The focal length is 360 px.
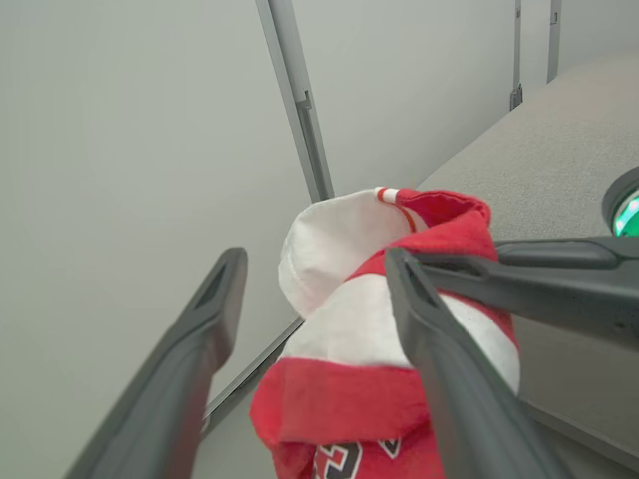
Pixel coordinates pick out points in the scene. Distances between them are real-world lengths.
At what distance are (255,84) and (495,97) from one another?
3.431ft

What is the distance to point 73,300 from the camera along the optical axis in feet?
1.569

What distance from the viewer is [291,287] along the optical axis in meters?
0.257

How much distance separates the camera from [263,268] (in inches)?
27.41

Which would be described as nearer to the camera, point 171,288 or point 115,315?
point 115,315

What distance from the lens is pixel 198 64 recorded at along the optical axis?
52.3cm

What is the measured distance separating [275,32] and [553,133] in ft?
1.631

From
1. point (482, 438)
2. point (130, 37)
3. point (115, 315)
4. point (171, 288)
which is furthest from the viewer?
point (171, 288)

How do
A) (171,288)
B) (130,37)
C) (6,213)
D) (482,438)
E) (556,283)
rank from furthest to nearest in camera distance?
(171,288) → (130,37) → (6,213) → (556,283) → (482,438)

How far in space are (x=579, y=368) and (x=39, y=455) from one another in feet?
2.291

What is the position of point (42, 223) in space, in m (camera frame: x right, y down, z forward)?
(-0.337, -0.020, 0.435)

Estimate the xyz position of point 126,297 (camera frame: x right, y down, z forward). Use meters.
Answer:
(-0.280, 0.084, 0.526)

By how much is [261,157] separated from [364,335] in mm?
542

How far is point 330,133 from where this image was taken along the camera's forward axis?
744 millimetres

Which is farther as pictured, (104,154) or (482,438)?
(104,154)

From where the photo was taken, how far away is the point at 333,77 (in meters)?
0.718

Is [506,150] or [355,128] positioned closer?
[506,150]

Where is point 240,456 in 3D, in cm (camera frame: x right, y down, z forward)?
(-14.5, 39.6, 66.1)

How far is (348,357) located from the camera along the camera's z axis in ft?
0.467

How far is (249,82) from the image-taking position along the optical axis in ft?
1.929

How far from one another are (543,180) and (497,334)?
0.437m

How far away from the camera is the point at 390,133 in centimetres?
88.4

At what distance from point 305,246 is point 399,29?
78.4 cm
